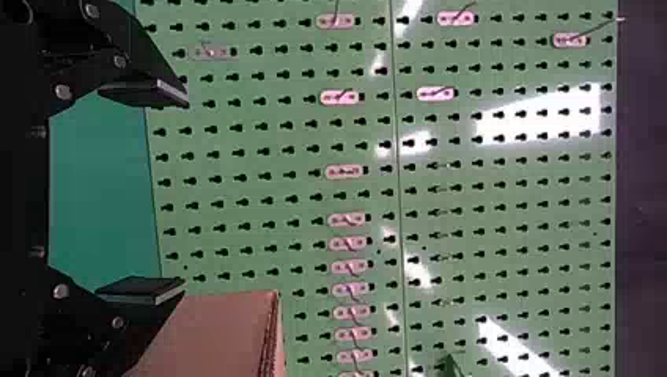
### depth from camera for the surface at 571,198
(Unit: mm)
880 mm

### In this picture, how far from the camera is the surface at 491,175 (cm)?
85.7 cm

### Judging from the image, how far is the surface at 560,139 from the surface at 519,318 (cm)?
48.2 cm

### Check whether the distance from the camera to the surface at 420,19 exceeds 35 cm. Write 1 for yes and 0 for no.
1

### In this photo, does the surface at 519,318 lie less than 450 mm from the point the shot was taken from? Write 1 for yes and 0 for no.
0

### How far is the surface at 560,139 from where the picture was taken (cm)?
86.1 cm

